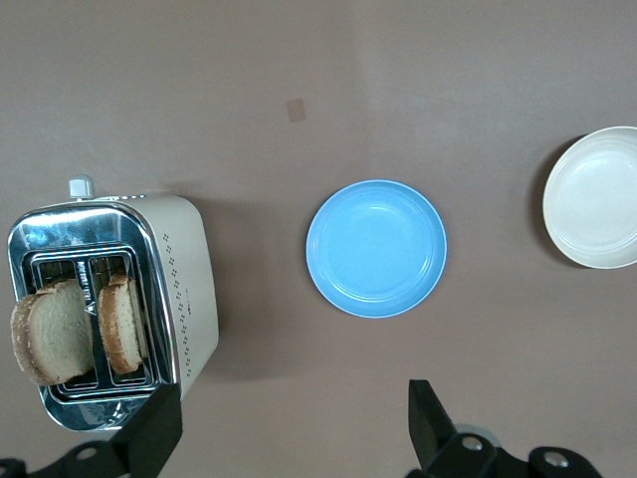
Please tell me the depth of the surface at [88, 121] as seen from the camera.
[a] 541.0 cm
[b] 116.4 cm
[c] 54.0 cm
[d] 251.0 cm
c
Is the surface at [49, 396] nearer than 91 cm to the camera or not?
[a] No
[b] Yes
b
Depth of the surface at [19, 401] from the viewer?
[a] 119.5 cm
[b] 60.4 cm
b
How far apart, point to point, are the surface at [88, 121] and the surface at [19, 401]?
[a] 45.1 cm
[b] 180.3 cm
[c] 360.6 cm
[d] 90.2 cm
a
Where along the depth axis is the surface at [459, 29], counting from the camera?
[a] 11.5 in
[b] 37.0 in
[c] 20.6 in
c
